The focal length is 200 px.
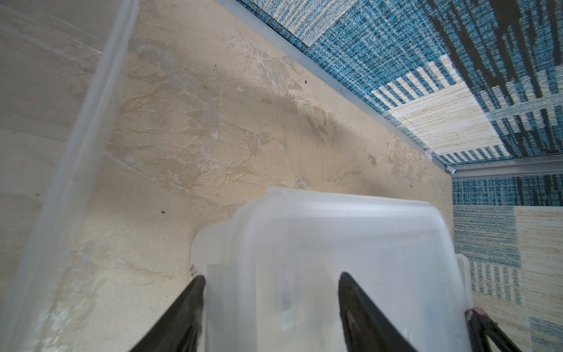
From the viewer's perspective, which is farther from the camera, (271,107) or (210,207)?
(271,107)

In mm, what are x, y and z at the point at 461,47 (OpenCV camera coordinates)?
(244, -148, 253)

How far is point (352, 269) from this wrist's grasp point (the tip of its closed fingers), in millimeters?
49

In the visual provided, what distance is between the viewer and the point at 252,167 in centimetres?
18.9

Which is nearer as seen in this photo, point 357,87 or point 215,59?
point 215,59

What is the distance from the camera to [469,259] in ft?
1.70

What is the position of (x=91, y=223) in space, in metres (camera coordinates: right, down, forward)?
(-0.114, 0.031, 0.123)

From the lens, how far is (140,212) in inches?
5.39

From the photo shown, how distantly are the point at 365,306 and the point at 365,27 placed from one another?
29.5 cm

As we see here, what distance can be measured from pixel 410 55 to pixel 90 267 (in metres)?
0.40

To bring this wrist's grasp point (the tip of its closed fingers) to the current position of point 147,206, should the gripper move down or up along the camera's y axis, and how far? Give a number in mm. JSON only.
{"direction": "up", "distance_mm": 27}

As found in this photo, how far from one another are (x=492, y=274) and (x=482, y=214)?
13.6 centimetres

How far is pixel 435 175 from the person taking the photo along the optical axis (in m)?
0.48

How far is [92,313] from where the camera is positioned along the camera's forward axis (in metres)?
0.12

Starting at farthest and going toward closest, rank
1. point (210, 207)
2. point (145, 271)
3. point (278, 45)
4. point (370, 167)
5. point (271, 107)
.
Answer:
point (370, 167)
point (278, 45)
point (271, 107)
point (210, 207)
point (145, 271)

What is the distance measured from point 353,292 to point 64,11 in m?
0.23

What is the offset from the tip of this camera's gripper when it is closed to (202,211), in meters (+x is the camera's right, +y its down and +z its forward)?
(-0.057, -0.020, 0.064)

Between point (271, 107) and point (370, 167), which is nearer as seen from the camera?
point (271, 107)

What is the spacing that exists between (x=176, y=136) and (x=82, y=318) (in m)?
0.12

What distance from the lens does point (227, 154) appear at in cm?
17.7

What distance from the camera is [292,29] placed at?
0.26m

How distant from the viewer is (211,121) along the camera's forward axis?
0.17 m

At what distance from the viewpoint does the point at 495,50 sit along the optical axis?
0.25 meters

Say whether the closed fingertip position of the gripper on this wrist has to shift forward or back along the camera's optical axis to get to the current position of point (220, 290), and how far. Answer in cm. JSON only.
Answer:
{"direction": "back", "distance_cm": 1.9}

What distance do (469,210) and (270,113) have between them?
2.129 feet

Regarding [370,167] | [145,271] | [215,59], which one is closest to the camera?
[145,271]

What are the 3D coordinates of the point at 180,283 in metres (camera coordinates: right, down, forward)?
(-0.068, 0.077, 0.144)
